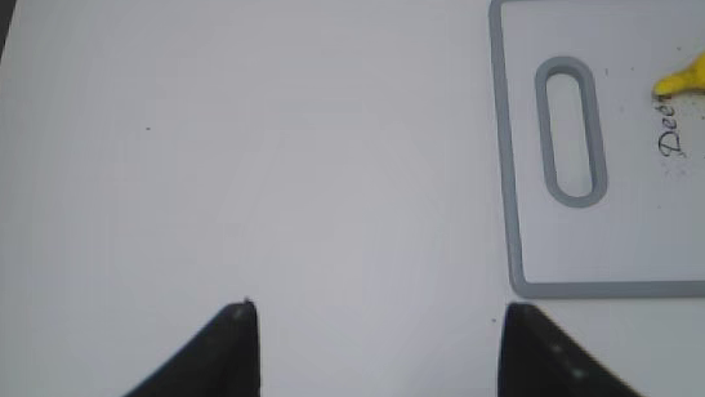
left/right shift for the cutting board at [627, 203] (cm; use signs: + is right) ... 16.7
fingertips to the cutting board along approach axis (cm) ... 28.4
